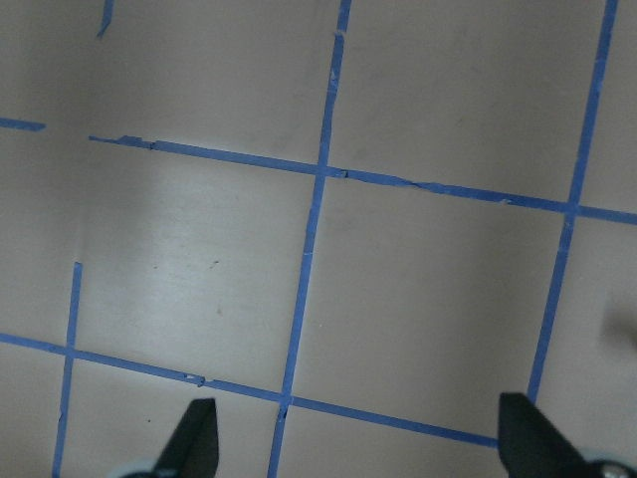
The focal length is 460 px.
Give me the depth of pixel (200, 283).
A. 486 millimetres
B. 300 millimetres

A. 486 millimetres

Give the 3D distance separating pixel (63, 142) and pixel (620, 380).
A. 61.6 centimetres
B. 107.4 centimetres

A. 61.6 centimetres

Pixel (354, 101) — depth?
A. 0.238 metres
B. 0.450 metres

B. 0.450 metres

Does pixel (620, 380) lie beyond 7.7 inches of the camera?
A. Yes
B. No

A. Yes

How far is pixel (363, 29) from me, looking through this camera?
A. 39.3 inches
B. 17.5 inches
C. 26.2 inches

B. 17.5 inches

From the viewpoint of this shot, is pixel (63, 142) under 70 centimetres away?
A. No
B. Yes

B. Yes

